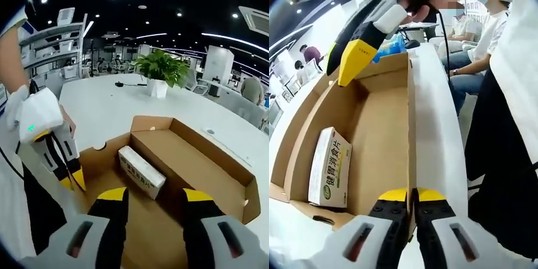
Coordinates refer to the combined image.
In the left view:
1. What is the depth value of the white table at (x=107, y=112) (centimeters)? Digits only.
56.1
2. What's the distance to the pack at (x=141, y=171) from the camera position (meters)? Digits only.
0.215
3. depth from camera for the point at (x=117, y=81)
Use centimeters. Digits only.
118.8
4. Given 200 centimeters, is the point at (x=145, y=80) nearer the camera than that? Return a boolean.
True
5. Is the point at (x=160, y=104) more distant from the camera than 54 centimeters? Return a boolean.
True
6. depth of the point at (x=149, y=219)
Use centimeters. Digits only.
18.8
